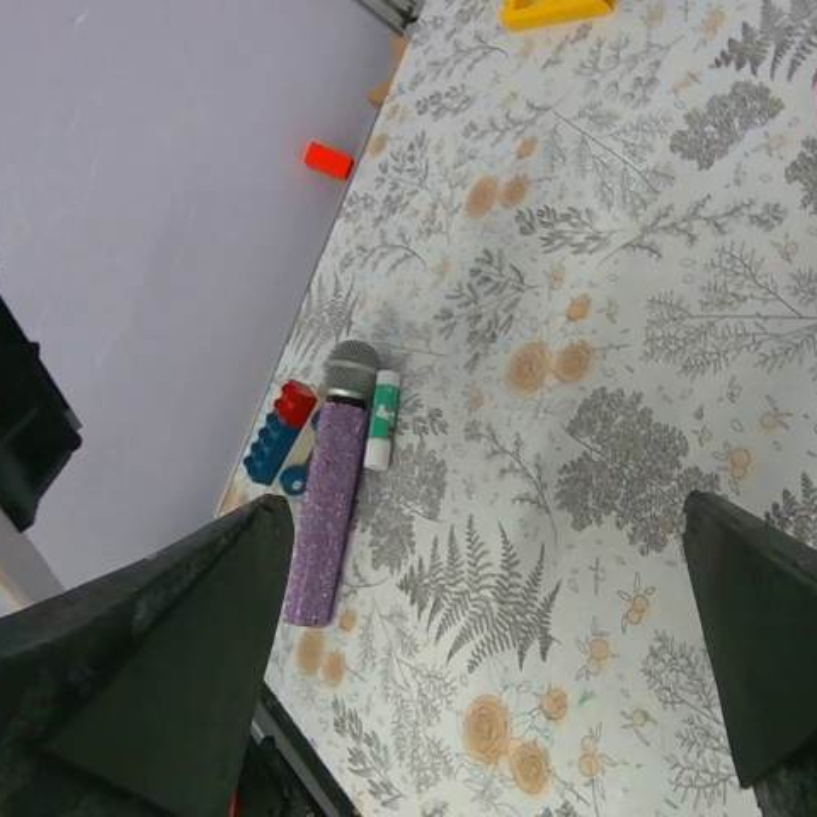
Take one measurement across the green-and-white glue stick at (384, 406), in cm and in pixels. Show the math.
Real size ≈ 8.4 cm
Edges: (375, 470), (390, 371)
Size in pixels = sqrt((390 - 375)^2 + (470 - 371)^2) = 100 px
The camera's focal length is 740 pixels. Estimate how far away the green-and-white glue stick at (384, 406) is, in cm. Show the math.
Depth = focal length * real size / size in pixels = 740 * 8.4 / 100 = 62.2 cm
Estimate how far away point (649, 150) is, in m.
0.495
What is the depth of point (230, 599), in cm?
11.3
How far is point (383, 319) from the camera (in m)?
0.676
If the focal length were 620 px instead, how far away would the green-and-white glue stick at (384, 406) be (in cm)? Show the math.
Depth = focal length * real size / size in pixels = 620 * 8.4 / 100 = 52.1 cm
